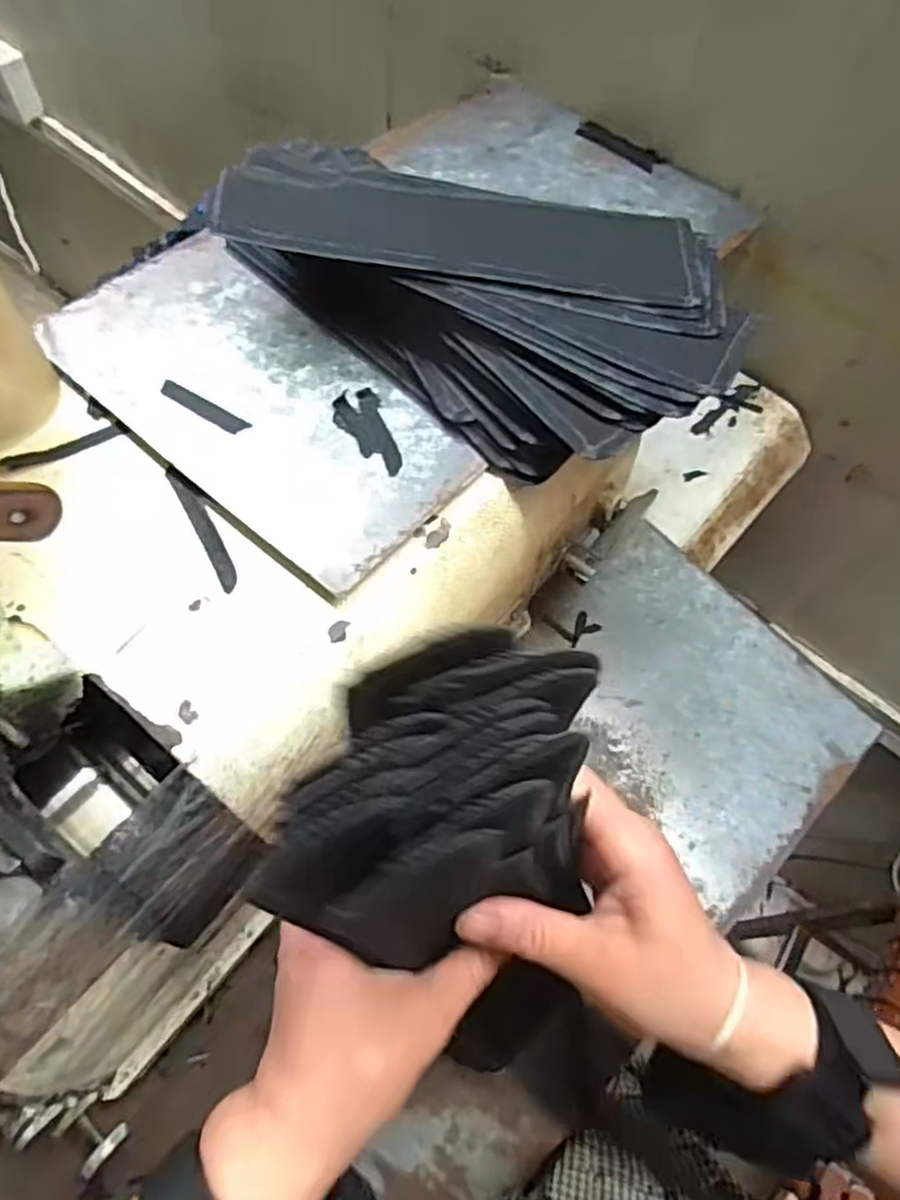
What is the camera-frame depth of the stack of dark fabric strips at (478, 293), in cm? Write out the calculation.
Edge pixels: (208, 227), (745, 341)
Actual size across the line of sight ≈ 31.0 cm
Apparent size = √((745 - 208)² + (341 - 227)²) = 549 px
Focal length ≈ 720 px
Depth = focal length × actual size / apparent size = 720 × 31.0 / 549 = 40.7 cm
